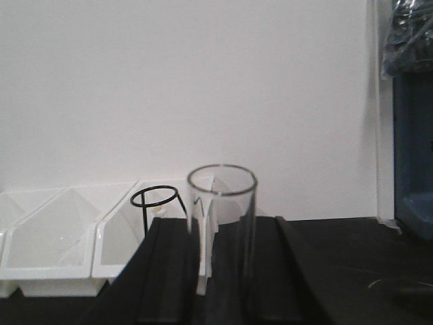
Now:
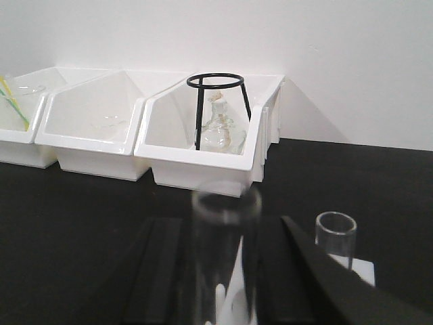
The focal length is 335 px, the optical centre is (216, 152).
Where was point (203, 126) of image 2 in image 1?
hidden
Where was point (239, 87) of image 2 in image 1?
[175, 198]
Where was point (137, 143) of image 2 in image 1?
[93, 265]
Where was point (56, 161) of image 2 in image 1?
[17, 289]
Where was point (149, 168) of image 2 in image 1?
[106, 280]
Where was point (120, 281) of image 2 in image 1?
on the gripper
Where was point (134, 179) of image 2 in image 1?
[95, 295]
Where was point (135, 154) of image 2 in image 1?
[93, 275]
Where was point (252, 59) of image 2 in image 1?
[184, 166]
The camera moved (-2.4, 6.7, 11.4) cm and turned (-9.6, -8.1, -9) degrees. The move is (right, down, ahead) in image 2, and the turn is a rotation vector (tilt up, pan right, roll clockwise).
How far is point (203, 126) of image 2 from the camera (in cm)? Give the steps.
Match in image 1: hidden, so can't triangulate
Depth by eye ≈ 47.4 cm
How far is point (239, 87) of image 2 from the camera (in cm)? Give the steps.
Match in image 1: (175, 198)
Lens distortion: small
With the camera's turn undone = (175, 198) rotated by (9.6, 8.1, 9) degrees = (220, 138)
Disparity in y = 138 − 87 = 51 px
Pixels from centre = 138 − 152 = -14 px
Depth = (focal length × move down − pixels from centre × move ahead) / disparity = (335 × 6.7 − (-14) × 11.4) / 51 = (2244.5 − (-159.6)) / 51 = 2404.1 / 51 = 47.1 cm
